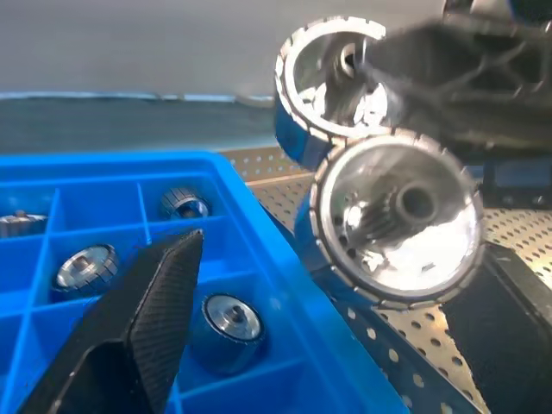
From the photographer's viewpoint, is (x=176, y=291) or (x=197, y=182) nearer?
(x=176, y=291)

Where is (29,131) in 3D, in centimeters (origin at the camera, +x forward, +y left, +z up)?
(38.2, 28.2, 9.2)

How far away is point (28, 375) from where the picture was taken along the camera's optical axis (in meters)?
0.12

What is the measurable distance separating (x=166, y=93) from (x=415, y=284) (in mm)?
568

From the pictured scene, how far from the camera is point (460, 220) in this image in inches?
2.80

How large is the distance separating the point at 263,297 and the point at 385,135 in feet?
0.42

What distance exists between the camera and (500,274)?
72 mm

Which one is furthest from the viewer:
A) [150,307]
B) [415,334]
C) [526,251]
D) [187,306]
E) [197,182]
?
[526,251]

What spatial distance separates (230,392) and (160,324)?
0.07 m

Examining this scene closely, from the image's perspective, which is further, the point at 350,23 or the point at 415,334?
the point at 415,334

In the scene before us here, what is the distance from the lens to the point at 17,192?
0.691ft

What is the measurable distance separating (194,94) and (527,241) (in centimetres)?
51.2

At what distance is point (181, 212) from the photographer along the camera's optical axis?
9.45 inches

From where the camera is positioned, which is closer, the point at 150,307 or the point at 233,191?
the point at 150,307

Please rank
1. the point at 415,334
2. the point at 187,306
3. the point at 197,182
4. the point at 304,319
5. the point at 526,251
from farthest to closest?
the point at 526,251 > the point at 197,182 > the point at 415,334 > the point at 304,319 > the point at 187,306

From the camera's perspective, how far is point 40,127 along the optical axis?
397mm

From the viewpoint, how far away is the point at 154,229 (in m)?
0.21

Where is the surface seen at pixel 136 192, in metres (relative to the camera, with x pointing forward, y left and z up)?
(0.239, 0.098, 0.013)

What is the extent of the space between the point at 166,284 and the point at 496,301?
0.07m

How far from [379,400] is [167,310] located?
0.270 ft

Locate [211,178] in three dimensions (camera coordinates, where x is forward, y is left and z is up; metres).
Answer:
(0.248, 0.047, 0.024)

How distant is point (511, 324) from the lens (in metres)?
0.07

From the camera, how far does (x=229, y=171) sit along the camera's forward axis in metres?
0.25
